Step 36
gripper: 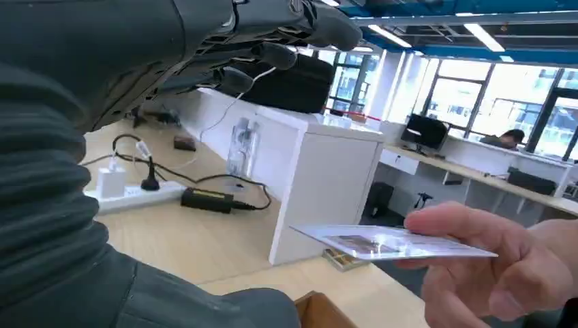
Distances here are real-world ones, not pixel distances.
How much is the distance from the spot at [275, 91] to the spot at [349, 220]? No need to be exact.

about 33 cm

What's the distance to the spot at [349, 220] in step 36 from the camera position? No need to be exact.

about 68 cm

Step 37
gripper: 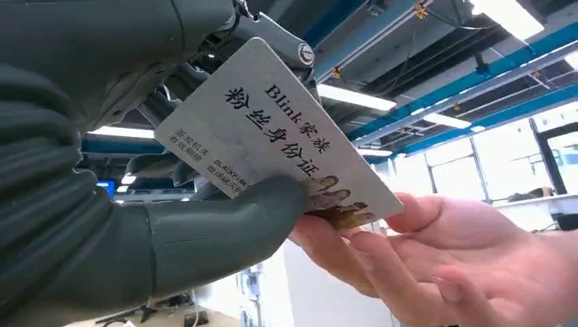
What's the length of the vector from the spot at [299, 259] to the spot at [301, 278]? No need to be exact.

about 3 cm

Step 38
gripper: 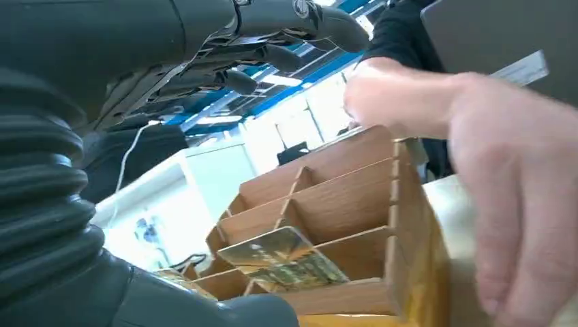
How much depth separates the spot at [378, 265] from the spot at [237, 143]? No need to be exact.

about 54 cm

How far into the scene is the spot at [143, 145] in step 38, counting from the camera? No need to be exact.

about 70 cm

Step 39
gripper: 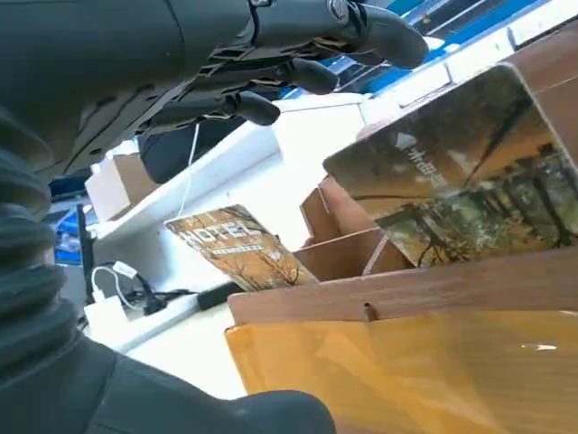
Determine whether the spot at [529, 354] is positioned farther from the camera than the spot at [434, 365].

no

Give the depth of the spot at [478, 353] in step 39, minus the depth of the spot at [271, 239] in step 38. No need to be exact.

-4 cm

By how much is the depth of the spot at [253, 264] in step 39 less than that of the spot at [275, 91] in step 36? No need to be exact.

46 cm

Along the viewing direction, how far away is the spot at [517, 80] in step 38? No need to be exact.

about 30 cm

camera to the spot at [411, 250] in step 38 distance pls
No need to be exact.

about 18 cm

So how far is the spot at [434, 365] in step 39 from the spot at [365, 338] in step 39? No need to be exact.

about 3 cm

